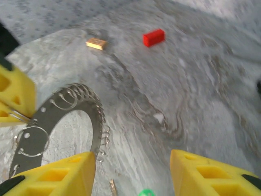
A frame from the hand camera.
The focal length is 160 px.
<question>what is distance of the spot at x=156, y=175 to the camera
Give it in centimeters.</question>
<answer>24.9</answer>
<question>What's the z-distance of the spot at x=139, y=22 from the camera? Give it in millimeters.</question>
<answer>573</answer>
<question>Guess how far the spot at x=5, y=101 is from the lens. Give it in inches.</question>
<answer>4.3</answer>
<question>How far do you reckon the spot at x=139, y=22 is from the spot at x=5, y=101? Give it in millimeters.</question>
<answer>550</answer>
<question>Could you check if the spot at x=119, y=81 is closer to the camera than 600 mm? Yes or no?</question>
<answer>Yes.</answer>
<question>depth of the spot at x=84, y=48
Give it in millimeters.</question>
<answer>500</answer>
